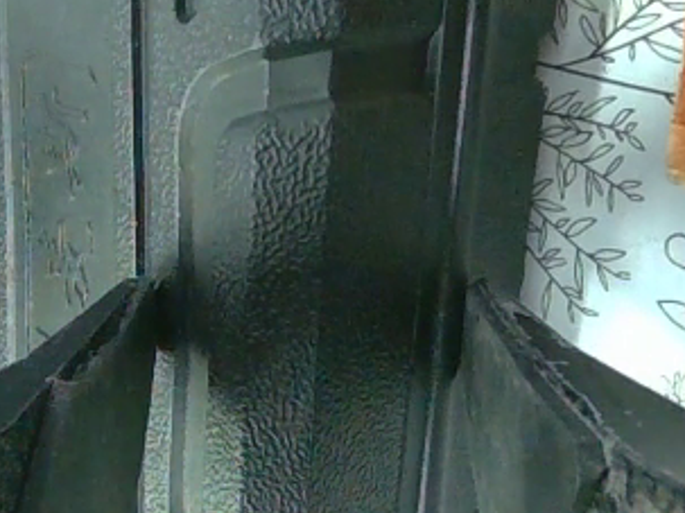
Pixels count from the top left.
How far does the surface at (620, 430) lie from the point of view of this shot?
About 85 mm

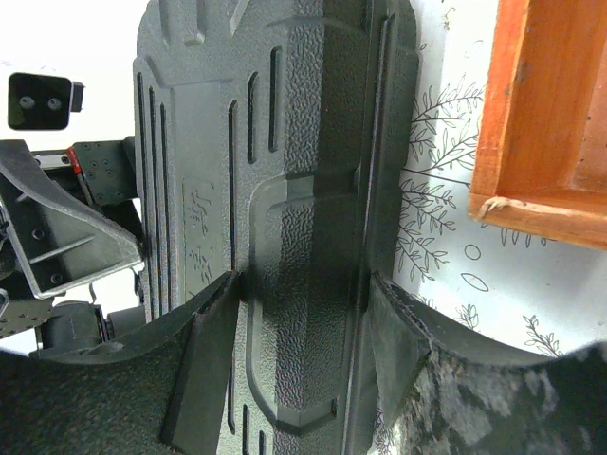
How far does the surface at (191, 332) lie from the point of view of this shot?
About 87 mm

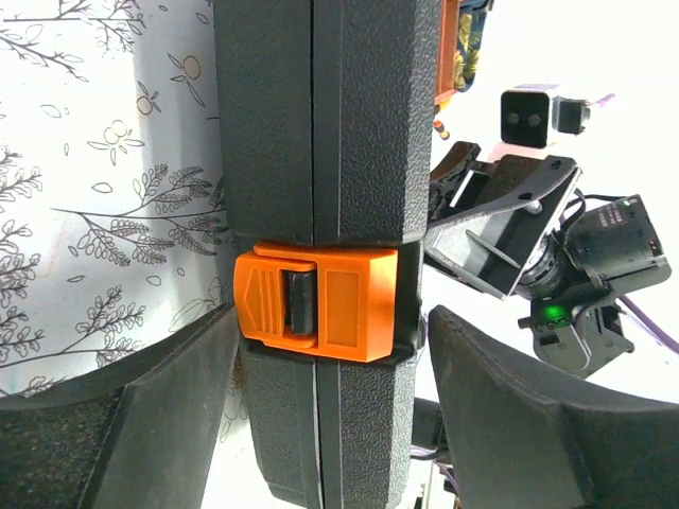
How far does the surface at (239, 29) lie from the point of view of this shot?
About 115 mm

